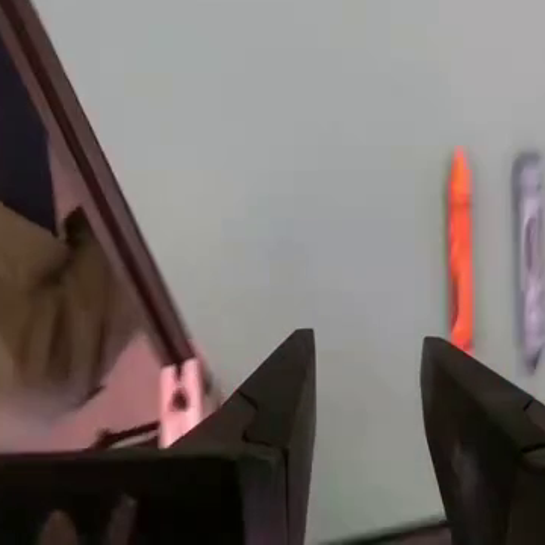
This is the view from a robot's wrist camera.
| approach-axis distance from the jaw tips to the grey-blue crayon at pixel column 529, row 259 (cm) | 9.4 |
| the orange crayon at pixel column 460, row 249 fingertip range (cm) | 10.7 |
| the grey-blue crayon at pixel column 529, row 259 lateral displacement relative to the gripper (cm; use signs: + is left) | -7.2 |
